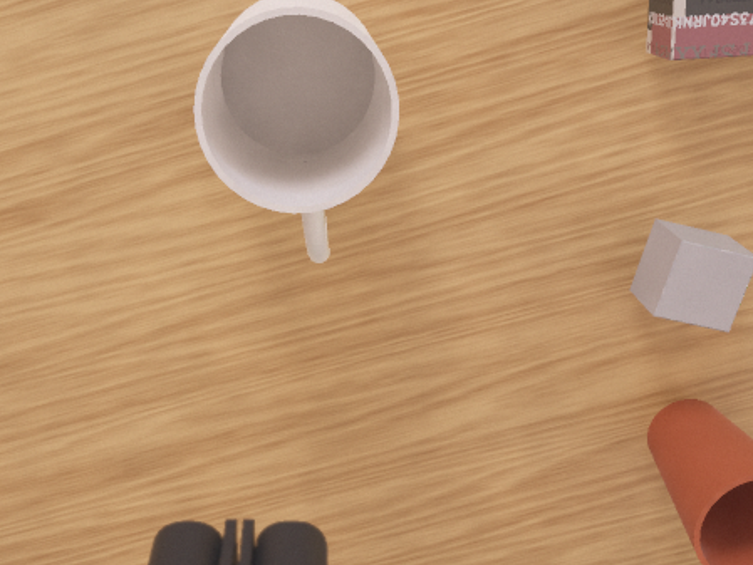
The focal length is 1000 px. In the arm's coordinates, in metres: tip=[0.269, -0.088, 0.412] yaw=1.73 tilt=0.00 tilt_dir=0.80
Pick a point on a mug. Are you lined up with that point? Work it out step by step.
Mug: at (297, 108)
Where the gripper would land: (283, 122)
Error right in the image ≈ 0.007 m
Error up in the image ≈ 0.008 m
Image right, in the arm's axes = (cos(yaw), sin(yaw)) = (cos(1.73), sin(1.73)) = (-0.159, 0.987)
Image up, in the arm's axes = (-sin(yaw), cos(yaw)) = (-0.987, -0.159)
Move = error right · image right + error up · image up = 0.007 · (-0.159, 0.987) + 0.008 · (-0.987, -0.159) = (-0.009, 0.006) m
Goal = tip + move = (0.269, -0.088) + (-0.009, 0.006) = (0.260, -0.082) m
Distance to move = √((-0.009)² + 0.006²) = 0.011 m
Lined up (within 0.02 m)? 0.011 < 0.02, so yes
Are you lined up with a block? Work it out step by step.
Block: at (693, 275)
Where the gripper would land: (283, 122)
Error right in the image ≈ 0.213 m
Error up in the image ≈ -0.070 m
Image right, in the arm's axes = (cos(yaw), sin(yaw)) = (cos(1.73), sin(1.73)) = (-0.159, 0.987)
Image up, in the arm's axes = (-sin(yaw), cos(yaw)) = (-0.987, -0.159)
Move = error right · image right + error up · image up = 0.213 · (-0.159, 0.987) + (-0.070) · (-0.987, -0.159) = (0.035, 0.221) m
Goal = tip + move = (0.269, -0.088) + (0.035, 0.221) = (0.304, 0.133) m
Distance to move = √(0.035² + 0.221²) = 0.224 m
Lined up (within 0.02 m)? 0.224 ≥ 0.02, so no
